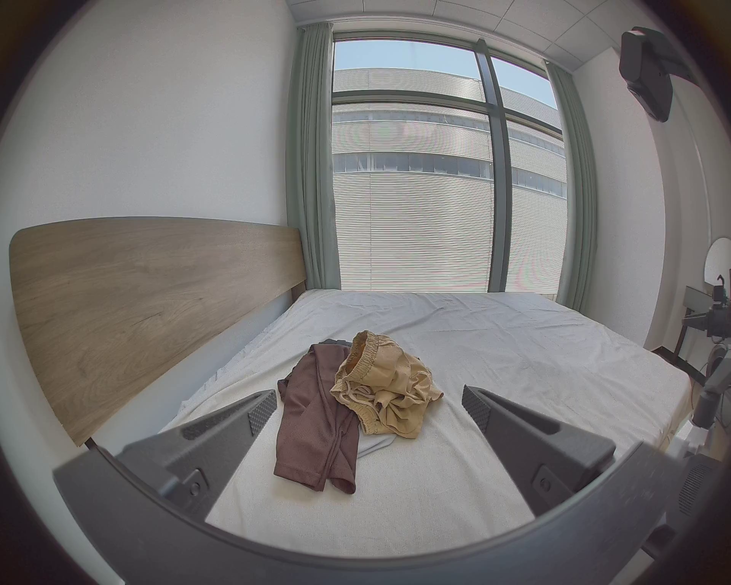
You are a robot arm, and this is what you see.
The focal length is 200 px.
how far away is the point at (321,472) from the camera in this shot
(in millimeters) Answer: approximately 256 millimeters
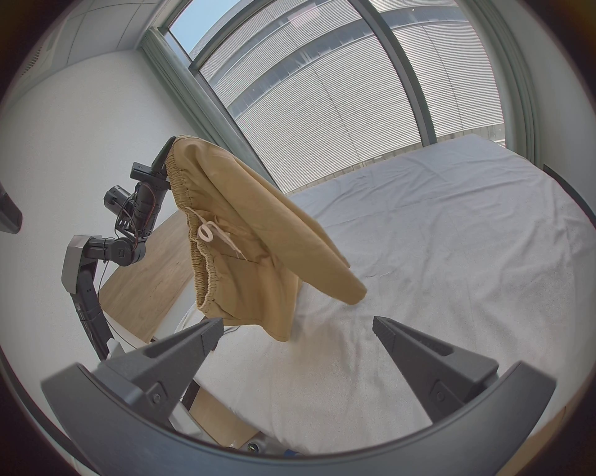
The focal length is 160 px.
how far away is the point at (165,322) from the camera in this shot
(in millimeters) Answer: approximately 721 millimeters
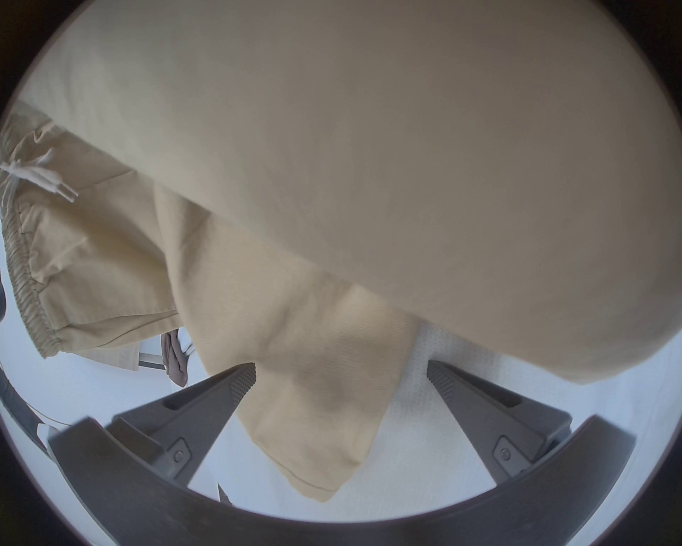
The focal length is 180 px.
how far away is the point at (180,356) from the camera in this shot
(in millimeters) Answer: approximately 274 millimeters
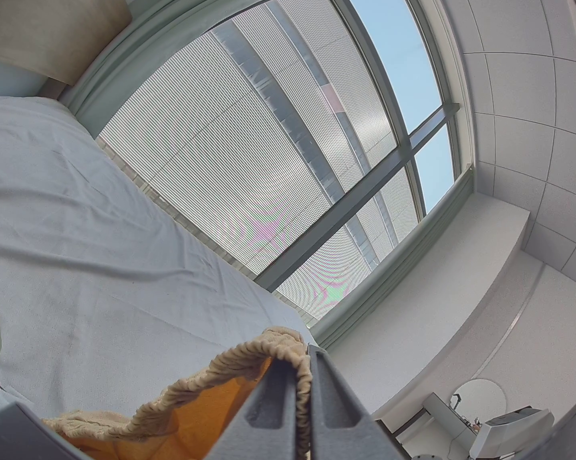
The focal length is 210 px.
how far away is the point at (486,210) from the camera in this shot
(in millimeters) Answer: approximately 1847 millimeters
